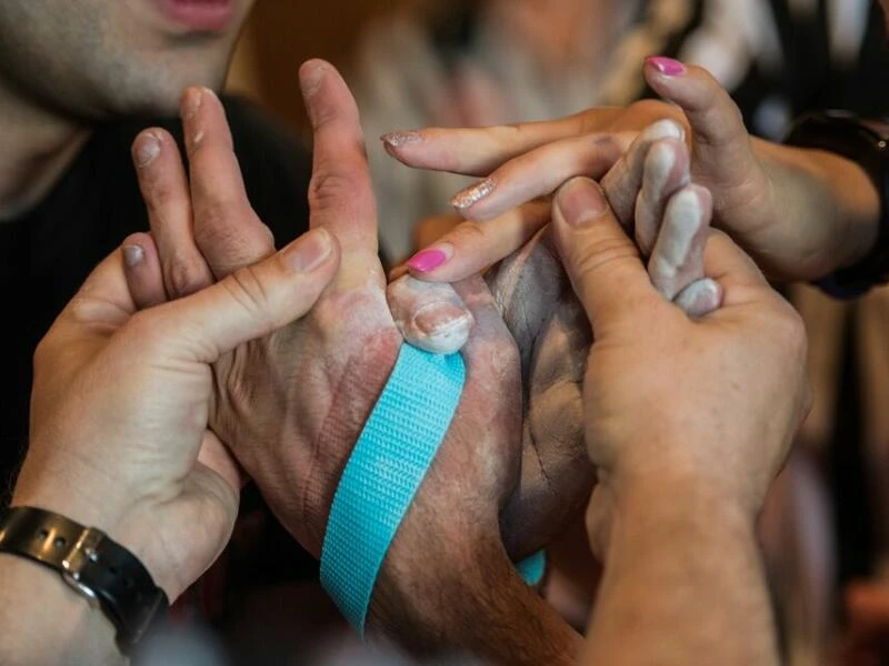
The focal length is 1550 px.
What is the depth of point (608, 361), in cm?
50.7
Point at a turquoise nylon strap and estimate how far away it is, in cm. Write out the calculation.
Pixel: (390, 477)
Opposite edges: (343, 613), (435, 355)
Apparent size = sqrt((435 - 343)^2 + (613 - 355)^2) = 274 px
True size: about 10.0 cm
Distance = focal length * true size / apparent size = 1550 * 10.0 / 274 = 56.6 cm
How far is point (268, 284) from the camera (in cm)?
55.4
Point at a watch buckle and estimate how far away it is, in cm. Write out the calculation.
Pixel: (81, 561)
Opposite edges: (79, 593), (87, 527)
Apparent size = sqrt((87 - 79)^2 + (593 - 527)^2) = 66 px
True size: about 2.2 cm
Distance = focal length * true size / apparent size = 1550 * 2.2 / 66 = 51.7 cm
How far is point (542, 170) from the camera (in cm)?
59.5
